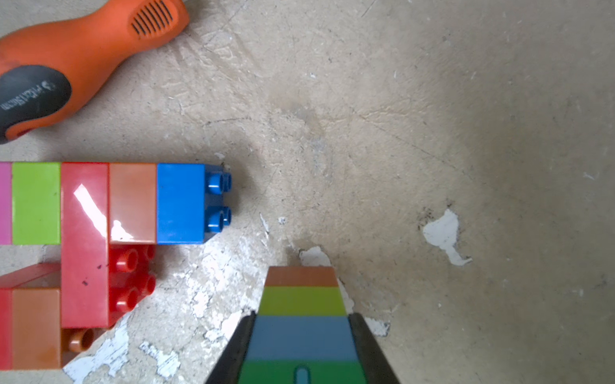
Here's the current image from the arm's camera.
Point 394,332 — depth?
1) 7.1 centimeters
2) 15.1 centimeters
2
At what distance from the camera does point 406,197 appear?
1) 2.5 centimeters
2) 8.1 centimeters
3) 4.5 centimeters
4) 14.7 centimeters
4
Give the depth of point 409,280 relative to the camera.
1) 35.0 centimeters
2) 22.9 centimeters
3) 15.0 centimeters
3
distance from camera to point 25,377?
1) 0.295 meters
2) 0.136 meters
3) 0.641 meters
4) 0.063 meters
2
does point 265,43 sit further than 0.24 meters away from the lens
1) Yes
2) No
2
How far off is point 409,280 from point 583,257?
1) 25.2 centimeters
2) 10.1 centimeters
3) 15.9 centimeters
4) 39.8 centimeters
2
